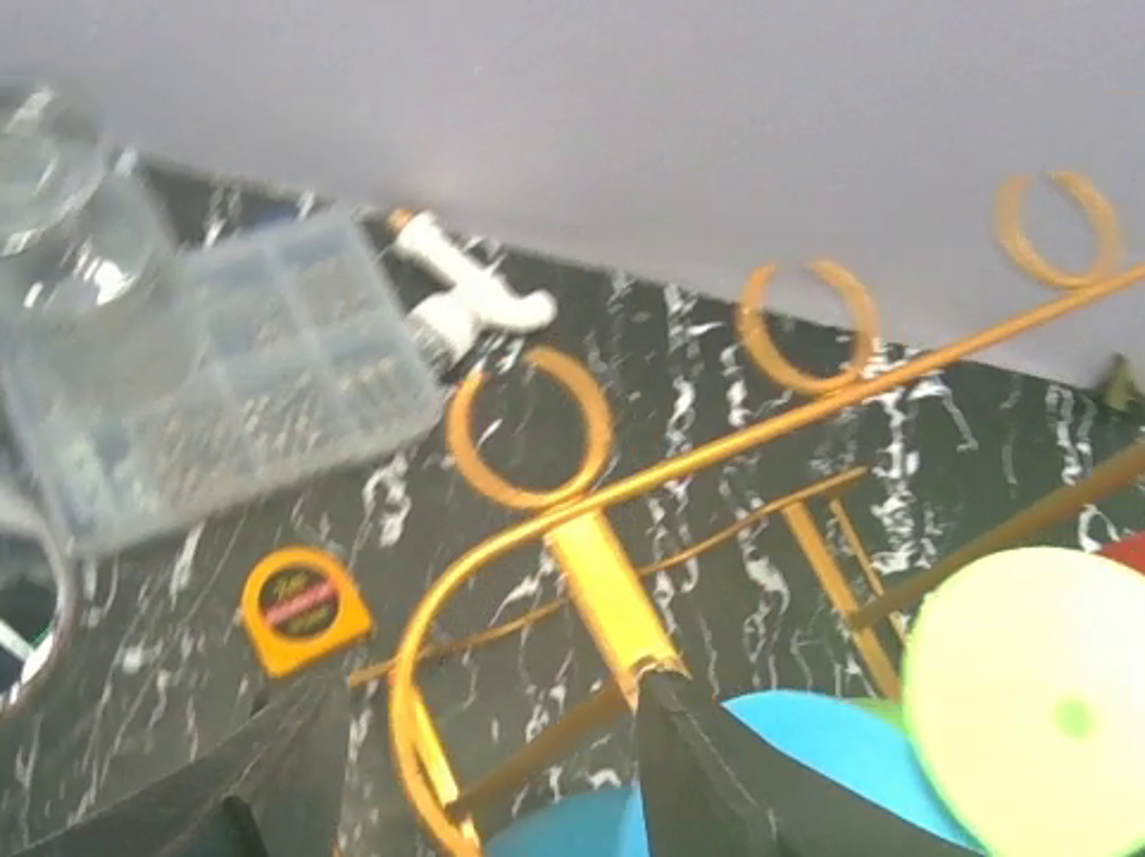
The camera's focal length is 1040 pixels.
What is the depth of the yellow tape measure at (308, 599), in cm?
51.1
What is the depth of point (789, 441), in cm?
62.0
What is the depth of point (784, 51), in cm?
47.9
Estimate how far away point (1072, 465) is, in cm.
65.2
